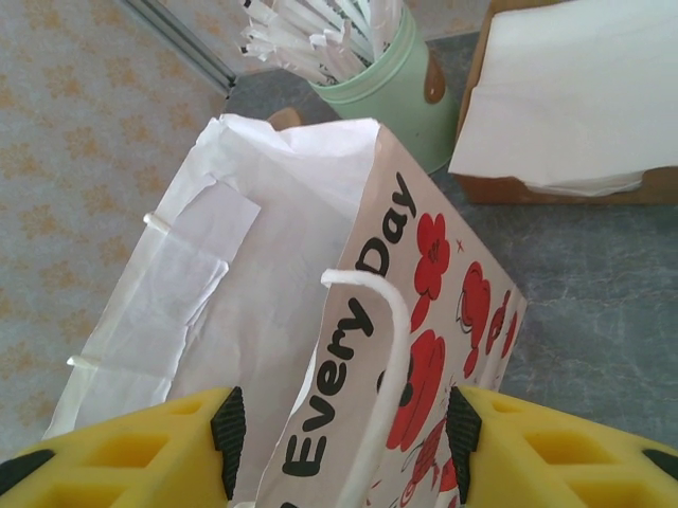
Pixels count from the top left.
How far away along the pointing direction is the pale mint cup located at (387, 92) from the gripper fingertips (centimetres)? About 31.4 centimetres
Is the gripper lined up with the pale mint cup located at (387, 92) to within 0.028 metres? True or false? False
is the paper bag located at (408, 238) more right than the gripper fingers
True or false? True
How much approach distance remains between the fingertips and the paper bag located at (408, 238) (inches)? About 3.2 inches
